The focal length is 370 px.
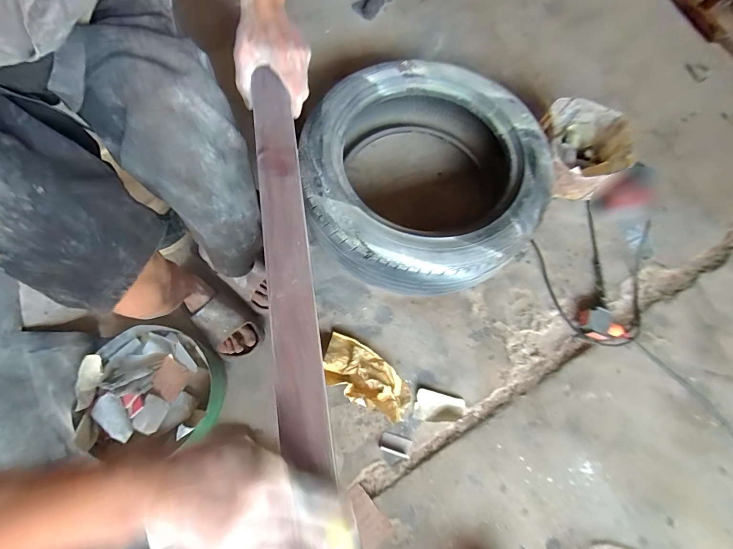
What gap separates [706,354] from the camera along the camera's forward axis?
886 millimetres

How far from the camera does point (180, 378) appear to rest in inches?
31.02

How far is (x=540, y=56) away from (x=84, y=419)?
65.00 inches

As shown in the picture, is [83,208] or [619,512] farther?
[619,512]

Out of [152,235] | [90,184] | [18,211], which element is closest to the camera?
[18,211]

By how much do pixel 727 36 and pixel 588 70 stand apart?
1.880ft

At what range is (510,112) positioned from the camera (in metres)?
0.900

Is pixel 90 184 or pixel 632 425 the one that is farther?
pixel 632 425

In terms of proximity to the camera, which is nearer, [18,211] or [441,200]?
[18,211]

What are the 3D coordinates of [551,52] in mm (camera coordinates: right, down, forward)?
(648, -777, 1299)

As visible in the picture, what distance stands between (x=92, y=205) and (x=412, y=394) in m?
0.695

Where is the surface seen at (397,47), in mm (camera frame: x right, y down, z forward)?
(103, -763, 1243)

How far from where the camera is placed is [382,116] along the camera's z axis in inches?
44.78

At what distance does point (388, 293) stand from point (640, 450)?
0.661m

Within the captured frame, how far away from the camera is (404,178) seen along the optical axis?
3.456 feet

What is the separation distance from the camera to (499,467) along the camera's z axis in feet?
2.669

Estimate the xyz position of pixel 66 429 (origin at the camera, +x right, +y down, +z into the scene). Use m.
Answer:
(-0.632, 0.326, 0.781)

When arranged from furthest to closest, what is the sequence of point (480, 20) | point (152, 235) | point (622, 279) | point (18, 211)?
point (480, 20), point (622, 279), point (152, 235), point (18, 211)

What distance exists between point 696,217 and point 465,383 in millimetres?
850

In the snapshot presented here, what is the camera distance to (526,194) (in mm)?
824

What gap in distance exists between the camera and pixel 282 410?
0.355 m

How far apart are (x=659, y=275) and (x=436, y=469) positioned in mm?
777

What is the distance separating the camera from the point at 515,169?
86.6 centimetres
